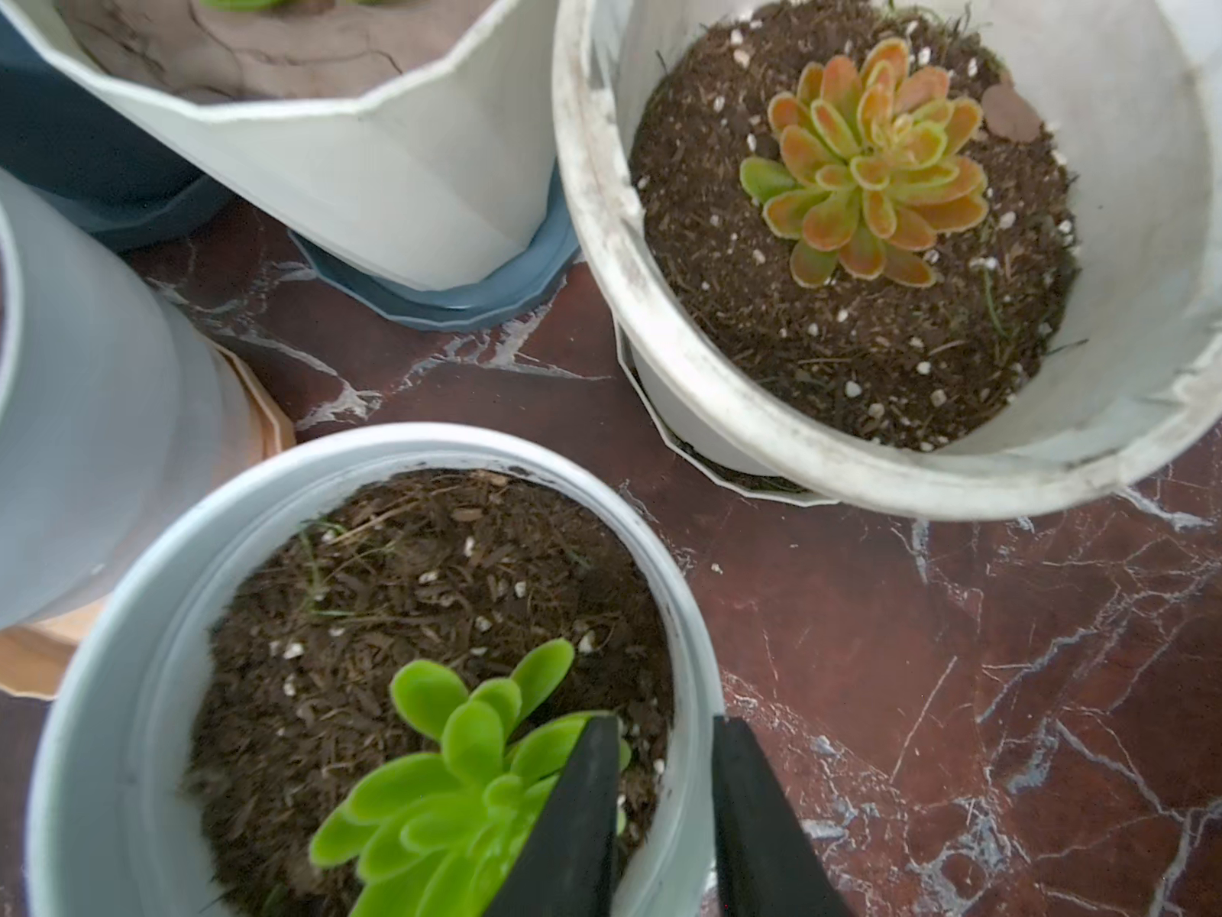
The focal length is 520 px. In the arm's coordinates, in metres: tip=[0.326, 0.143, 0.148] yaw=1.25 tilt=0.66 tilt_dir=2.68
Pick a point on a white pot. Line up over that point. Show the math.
White pot: at (179, 570)
Where the gripper would land: (646, 681)
Offset right in the image ≈ -0.104 m
Offset up in the image ≈ 0.028 m
Image right, in the arm's axes = (cos(yaw), sin(yaw)) = (cos(1.25), sin(1.25)) = (0.315, 0.949)
Image up, in the arm's axes = (-sin(yaw), cos(yaw)) = (-0.949, 0.315)
Move = offset right × image right + offset up × image up = -0.104 × (0.315, 0.949) + 0.028 × (-0.949, 0.315) = (-0.059, -0.090) m
New position = tip + move = (0.326, 0.143) + (-0.059, -0.090) = (0.267, 0.053) m
Length of the move = √((-0.059)² + (-0.090)²) = 0.108 m
Already lined up (within 0.02 m)? 0.108 ≥ 0.02, so no
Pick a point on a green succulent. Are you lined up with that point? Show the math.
Green succulent: at (450, 760)
Where the gripper would land: (646, 681)
Offset right in the image ≈ -0.043 m
Offset up in the image ≈ -0.008 m
Image right, in the arm's axes = (cos(yaw), sin(yaw)) = (cos(1.25), sin(1.25)) = (0.315, 0.949)
Image up, in the arm's axes = (-sin(yaw), cos(yaw)) = (-0.949, 0.315)
Move = offset right × image right + offset up × image up = -0.043 × (0.315, 0.949) + (-0.008) × (-0.949, 0.315) = (-0.006, -0.043) m
New position = tip + move = (0.326, 0.143) + (-0.006, -0.043) = (0.320, 0.100) m
Length of the move = √((-0.006)² + (-0.043)²) = 0.043 m
Lined up (within 0.02 m)? 0.043 ≥ 0.02, so no
